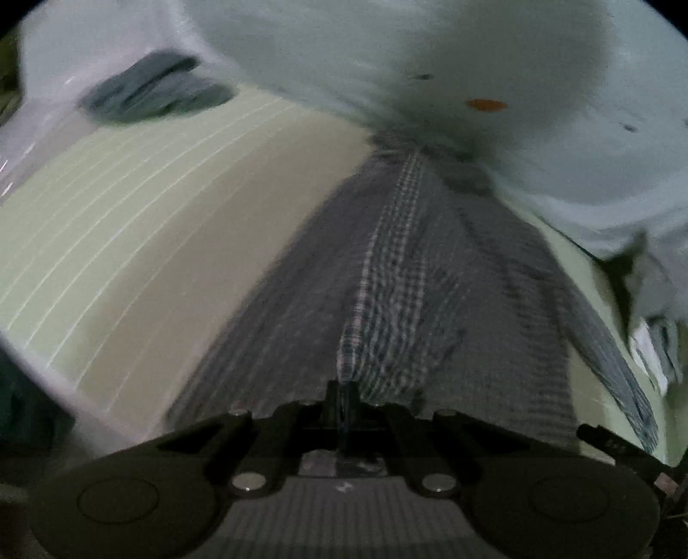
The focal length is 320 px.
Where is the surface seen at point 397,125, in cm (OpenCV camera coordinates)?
(9.6, -32.5, 52.1)

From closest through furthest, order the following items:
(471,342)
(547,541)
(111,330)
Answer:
1. (547,541)
2. (111,330)
3. (471,342)

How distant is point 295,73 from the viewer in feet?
1.745

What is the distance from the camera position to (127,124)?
36.3cm

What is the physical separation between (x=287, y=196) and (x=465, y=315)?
0.782 ft

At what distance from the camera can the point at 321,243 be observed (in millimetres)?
316

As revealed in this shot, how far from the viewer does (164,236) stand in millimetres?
269

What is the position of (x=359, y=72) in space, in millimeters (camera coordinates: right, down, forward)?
(27, -430, 488)

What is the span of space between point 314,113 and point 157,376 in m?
0.528

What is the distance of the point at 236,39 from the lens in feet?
1.612

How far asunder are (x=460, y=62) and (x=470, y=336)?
451 mm

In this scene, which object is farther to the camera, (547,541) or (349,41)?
(349,41)

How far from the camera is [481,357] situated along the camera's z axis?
11.58 inches

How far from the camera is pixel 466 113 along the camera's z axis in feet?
1.592

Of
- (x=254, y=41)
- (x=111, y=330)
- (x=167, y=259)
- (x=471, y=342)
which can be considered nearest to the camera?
(x=111, y=330)

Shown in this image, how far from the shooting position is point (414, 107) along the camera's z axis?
518 millimetres

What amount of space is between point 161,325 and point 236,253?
0.100 m

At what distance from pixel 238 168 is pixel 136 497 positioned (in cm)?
38.8

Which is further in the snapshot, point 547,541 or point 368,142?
point 368,142

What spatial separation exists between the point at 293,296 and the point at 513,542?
0.250m

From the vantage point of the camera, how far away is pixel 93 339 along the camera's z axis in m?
0.193

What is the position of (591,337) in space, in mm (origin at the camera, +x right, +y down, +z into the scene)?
(376, 54, 379)

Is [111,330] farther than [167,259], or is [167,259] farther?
[167,259]
